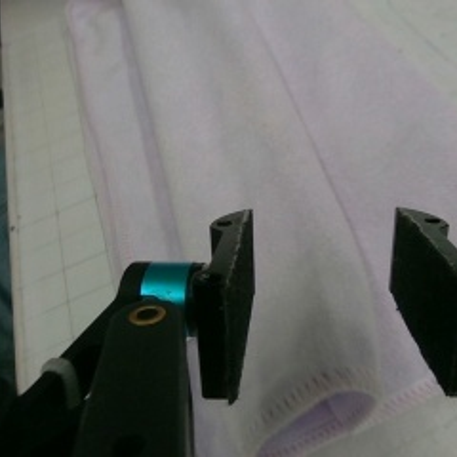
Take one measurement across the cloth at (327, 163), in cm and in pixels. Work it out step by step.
Actual size ≈ 19.3 cm
Edges: (113, 264), (449, 106)
Size in pixels = √((449 − 113)² + (264 − 106)²) = 371 px
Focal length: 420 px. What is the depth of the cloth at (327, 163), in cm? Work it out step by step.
Depth = focal length × actual size ÷ size in pixels = 420 × 19.3 ÷ 371 = 21.8 cm
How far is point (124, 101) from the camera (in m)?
0.268
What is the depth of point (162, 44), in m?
0.271
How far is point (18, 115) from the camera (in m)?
0.278
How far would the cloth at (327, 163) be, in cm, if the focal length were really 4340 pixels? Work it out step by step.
Depth = focal length × actual size ÷ size in pixels = 4340 × 19.3 ÷ 371 = 225.8 cm
